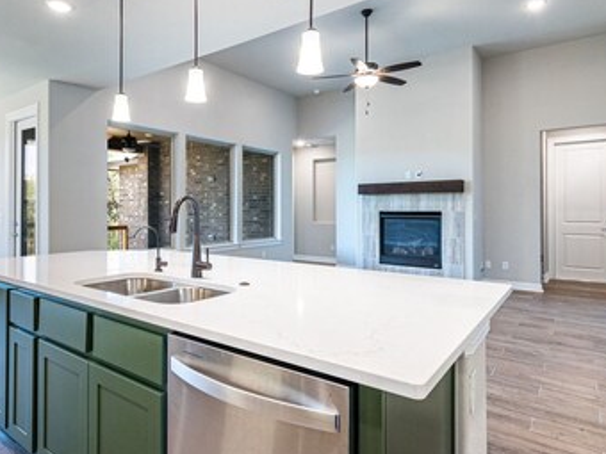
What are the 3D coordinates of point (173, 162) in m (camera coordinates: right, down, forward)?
(-1.88, -0.92, 5.99)

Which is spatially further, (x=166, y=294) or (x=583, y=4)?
(x=583, y=4)

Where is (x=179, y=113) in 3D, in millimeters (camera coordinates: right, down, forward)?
(-1790, -1621, 5955)

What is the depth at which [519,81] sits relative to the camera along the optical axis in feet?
20.7

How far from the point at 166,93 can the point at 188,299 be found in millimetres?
4484

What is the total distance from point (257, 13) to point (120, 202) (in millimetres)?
4519

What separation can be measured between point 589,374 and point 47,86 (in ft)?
18.1

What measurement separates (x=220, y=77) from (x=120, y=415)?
5948 mm

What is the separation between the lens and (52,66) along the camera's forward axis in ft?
13.1

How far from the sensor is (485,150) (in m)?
6.54

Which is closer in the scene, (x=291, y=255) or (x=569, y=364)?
(x=569, y=364)

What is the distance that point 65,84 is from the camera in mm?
4512

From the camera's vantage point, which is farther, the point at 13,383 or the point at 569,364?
the point at 569,364

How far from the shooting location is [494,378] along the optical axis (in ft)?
10.5

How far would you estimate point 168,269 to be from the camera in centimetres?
232

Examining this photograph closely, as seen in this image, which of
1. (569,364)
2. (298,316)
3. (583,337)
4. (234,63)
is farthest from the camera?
(234,63)

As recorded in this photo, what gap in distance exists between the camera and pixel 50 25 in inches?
123

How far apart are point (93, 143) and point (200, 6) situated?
260 centimetres

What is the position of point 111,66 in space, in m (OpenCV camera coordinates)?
(-1.91, -1.58, 4.06)

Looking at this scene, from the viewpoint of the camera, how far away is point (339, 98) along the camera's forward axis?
789 cm

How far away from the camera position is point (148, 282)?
7.20 feet

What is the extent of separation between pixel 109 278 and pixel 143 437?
902 millimetres

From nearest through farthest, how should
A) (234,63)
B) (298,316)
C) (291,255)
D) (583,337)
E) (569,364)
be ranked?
(298,316), (569,364), (583,337), (234,63), (291,255)
